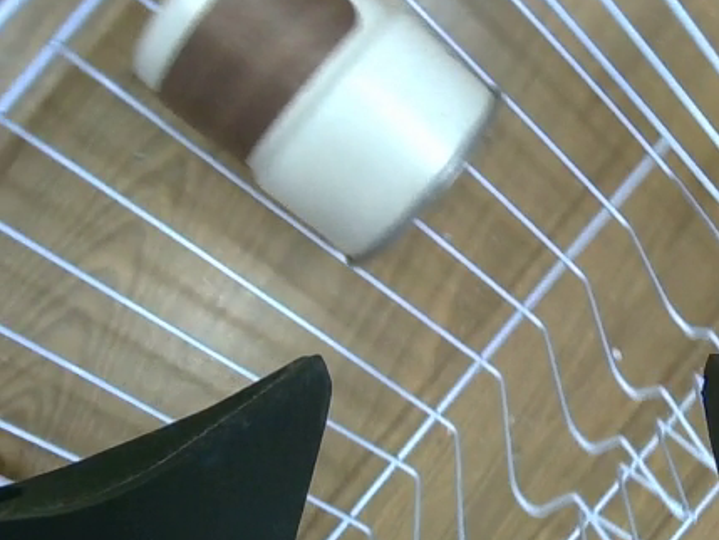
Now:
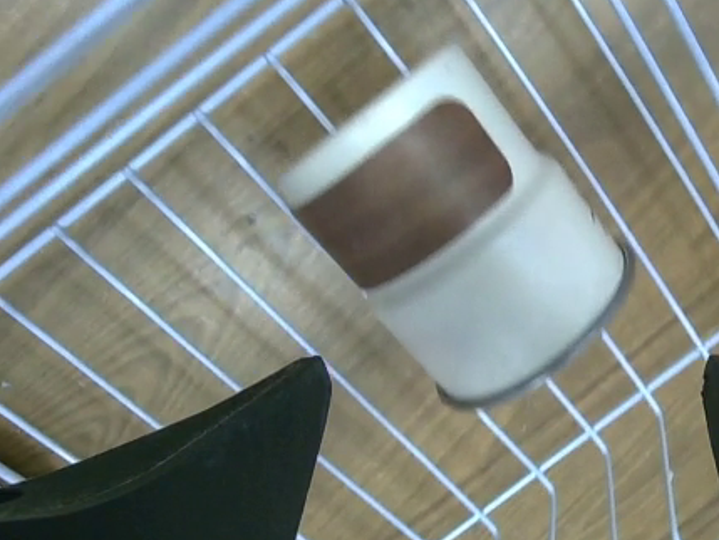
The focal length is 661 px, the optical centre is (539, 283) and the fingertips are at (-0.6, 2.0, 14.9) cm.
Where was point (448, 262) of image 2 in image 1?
[309, 104]
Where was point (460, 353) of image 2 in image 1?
[338, 203]
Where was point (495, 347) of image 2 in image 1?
[369, 192]
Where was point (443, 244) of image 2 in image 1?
[300, 86]
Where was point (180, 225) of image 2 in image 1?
[67, 165]
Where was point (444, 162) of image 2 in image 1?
[283, 4]
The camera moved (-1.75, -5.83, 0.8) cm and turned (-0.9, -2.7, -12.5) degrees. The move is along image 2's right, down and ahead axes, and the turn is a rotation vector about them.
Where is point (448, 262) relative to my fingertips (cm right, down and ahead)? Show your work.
In image 1: (309, 104)
Lens distortion: small
With the camera's turn undone = (309, 104) rotated by (0.9, 2.7, 12.5) degrees = (387, 54)
Parallax in y = 54 − 262 = -208 px
Pixels from centre = 54 − 283 = -229 px
Depth = (focal length × move down − pixels from centre × move ahead) / parallax = (661 × (-5.83) − (-229) × 0.8) / (-208) = (-3853.63 − (-183.2)) / (-208) = -3670.43 / (-208) = 17.6 cm
Right of the camera = (x − centre x) × depth / focal length = (448 − 539) × 17.6 / 661 = -2.4 cm
Down from the camera = (y − centre y) × depth / focal length = (262 − 283) × 17.6 / 661 = -0.6 cm
From the fingertips = (right, down, depth) − fingertips = (-2.4, -0.6, 17.6) − (-0.6, 2.0, 14.9) = (-1.8, -2.6, 2.7) cm
Would closing now pinch that exact spot? no
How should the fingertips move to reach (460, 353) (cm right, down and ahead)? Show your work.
In image 1: (338, 203)
Lens distortion: small
With the camera's turn undone = (338, 203) rotated by (0.9, 2.7, 12.5) degrees = (394, 156)
Parallax in y = 156 − 353 = -197 px
Pixels from centre = 156 − 283 = -127 px
Depth = (focal length × move down − pixels from centre × move ahead) / parallax = (661 × (-5.83) − (-127) × 0.8) / (-197) = (-3853.63 − (-101.6)) / (-197) = -3752.03 / (-197) = 19.0 cm
Right of the camera = (x − centre x) × depth / focal length = (460 − 539) × 19.0 / 661 = -2.3 cm
Down from the camera = (y − centre y) × depth / focal length = (353 − 283) × 19.0 / 661 = 2.0 cm
From the fingertips = (right, down, depth) − fingertips = (-2.3, 2.0, 19.0) − (-0.6, 2.0, 14.9) = (-1.7, 0.0, 4.1) cm
Would closing now pinch that exact spot? no
